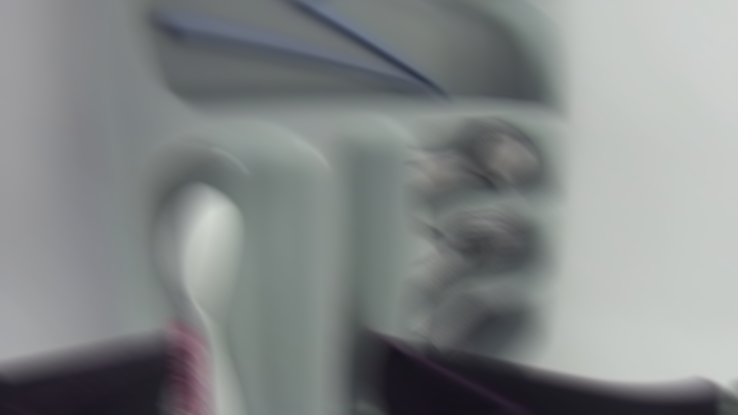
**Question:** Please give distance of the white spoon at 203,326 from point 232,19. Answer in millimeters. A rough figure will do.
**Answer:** About 115 mm apart.

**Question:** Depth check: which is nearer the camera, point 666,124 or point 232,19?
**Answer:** Point 232,19 is in front.

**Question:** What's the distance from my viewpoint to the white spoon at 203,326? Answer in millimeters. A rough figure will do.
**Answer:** It's about 158 mm away.

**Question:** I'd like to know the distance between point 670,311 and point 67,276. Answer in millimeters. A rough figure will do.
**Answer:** About 688 mm apart.

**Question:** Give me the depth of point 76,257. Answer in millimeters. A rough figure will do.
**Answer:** Point 76,257 sits about 125 mm away.

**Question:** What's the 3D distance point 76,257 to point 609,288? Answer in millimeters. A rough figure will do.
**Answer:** 661 mm or so.

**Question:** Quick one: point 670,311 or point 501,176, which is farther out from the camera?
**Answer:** That's point 670,311.

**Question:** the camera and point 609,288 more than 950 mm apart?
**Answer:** No

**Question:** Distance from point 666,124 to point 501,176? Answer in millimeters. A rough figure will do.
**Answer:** Straight line: 354 mm.

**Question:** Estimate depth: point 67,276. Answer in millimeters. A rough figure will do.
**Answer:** The camera is 123 mm from point 67,276.

